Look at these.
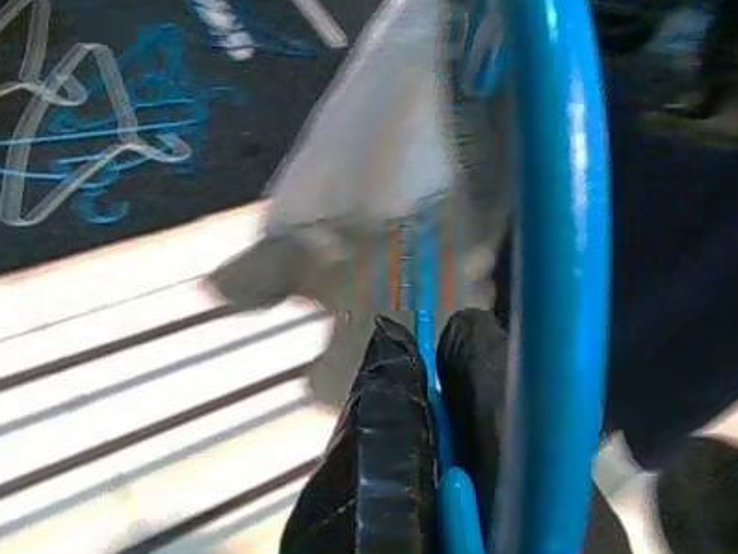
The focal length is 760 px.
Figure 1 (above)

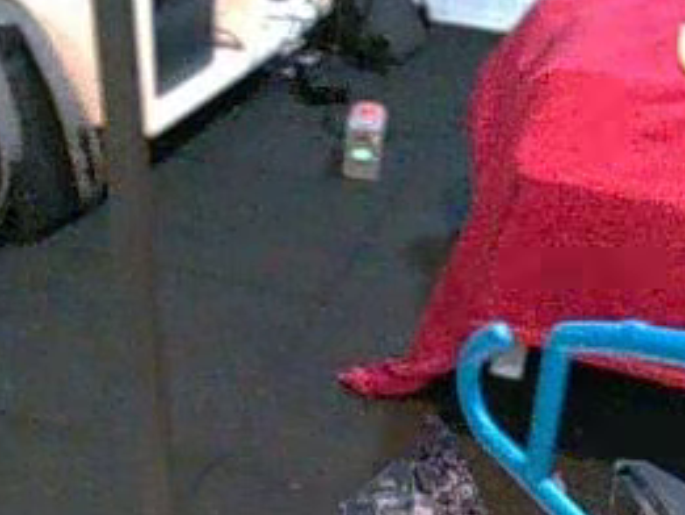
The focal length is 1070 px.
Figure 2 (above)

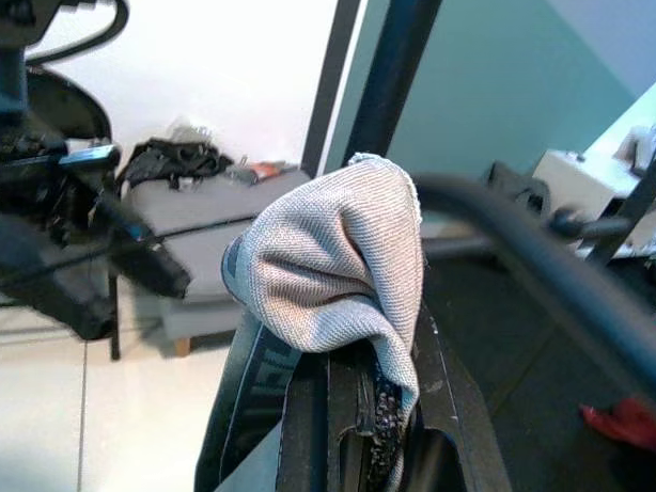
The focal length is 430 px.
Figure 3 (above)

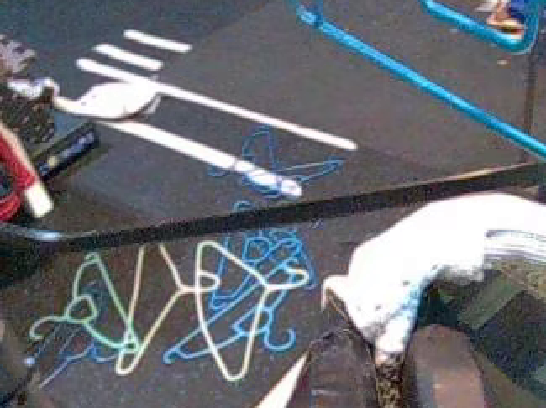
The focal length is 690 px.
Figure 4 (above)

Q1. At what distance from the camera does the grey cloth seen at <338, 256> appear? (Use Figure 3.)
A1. 7.2 centimeters.

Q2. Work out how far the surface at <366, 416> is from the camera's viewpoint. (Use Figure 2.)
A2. Estimated at 141.5 centimeters.

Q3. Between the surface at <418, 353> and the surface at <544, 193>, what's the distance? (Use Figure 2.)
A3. Around 31.1 centimeters.

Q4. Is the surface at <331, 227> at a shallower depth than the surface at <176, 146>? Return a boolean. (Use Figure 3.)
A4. true

